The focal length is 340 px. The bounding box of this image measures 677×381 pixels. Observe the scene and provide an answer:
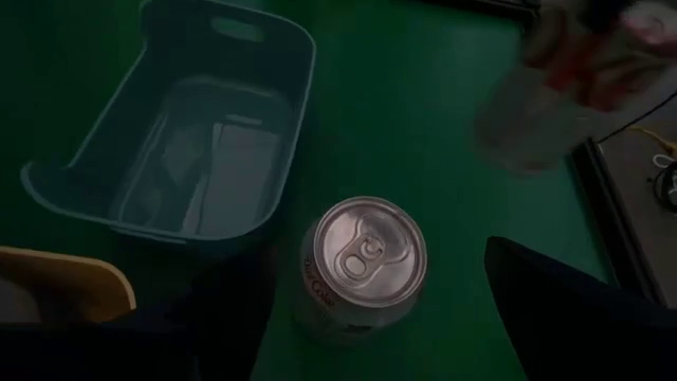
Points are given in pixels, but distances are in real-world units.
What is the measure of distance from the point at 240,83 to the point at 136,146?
119 mm

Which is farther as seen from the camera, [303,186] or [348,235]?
[303,186]

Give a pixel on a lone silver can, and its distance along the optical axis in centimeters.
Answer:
(362, 265), 15.8 centimeters

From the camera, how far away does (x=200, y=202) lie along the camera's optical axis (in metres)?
0.29

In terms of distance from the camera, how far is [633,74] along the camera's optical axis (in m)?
0.17

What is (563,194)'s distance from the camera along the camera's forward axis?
367 mm

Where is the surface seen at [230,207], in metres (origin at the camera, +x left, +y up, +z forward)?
(0.092, -0.013, 0.292)

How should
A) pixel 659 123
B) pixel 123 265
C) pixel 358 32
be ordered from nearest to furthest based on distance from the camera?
pixel 123 265, pixel 358 32, pixel 659 123

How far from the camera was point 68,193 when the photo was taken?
23.4 cm

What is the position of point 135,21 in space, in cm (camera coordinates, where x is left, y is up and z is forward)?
(22.5, 19.0, 37.6)

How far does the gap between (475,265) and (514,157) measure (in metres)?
0.11

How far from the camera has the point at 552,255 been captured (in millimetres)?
328

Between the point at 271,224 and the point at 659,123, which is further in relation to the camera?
the point at 659,123

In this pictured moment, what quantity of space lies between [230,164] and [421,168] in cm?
18.7

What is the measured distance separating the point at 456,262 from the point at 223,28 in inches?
11.85

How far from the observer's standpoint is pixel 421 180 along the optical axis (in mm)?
343

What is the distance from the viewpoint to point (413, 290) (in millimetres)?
155

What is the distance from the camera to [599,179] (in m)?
0.37
